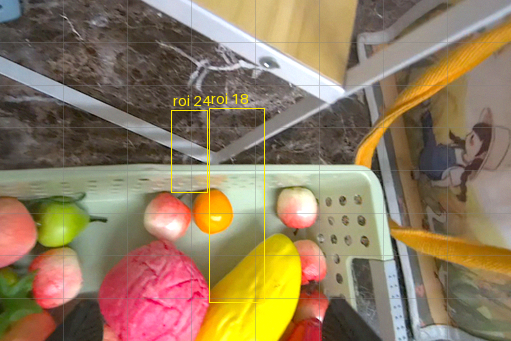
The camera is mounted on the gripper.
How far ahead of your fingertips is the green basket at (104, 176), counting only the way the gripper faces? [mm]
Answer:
88 mm.
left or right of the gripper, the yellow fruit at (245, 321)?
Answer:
Should be right.
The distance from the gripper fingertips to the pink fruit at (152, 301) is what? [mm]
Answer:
101 mm away.
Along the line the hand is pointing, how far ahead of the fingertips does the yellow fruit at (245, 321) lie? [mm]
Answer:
That'd be 76 mm.
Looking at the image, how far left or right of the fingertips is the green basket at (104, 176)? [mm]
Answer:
56 mm left, roughly.
